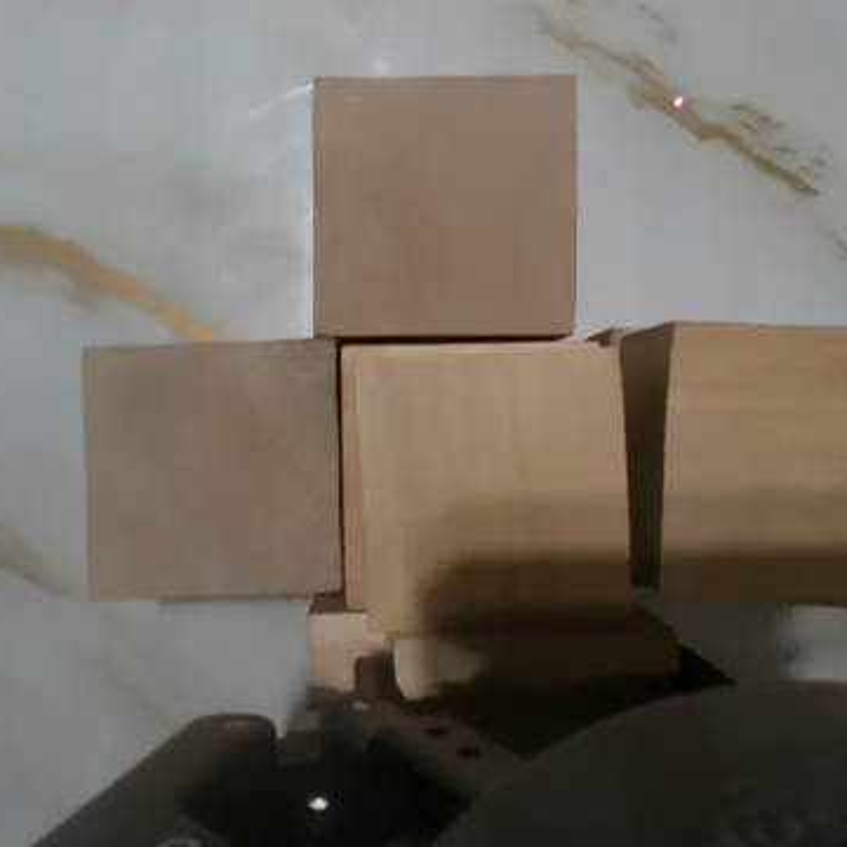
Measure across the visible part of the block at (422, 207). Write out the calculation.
Physical span ≈ 5.8 cm
Edge pixels: (316, 207), (575, 207)
Span in the image = 575 - 316 = 259 px
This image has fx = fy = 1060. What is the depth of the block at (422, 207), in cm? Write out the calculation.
Distance = focal length * physical span / span in the image = 1060 * 5.8 / 259 = 23.7 cm
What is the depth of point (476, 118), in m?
0.237
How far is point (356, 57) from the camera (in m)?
0.298
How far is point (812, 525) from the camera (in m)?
0.189
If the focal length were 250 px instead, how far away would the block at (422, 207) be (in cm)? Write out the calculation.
Distance = focal length * physical span / span in the image = 250 * 5.8 / 259 = 5.6 cm
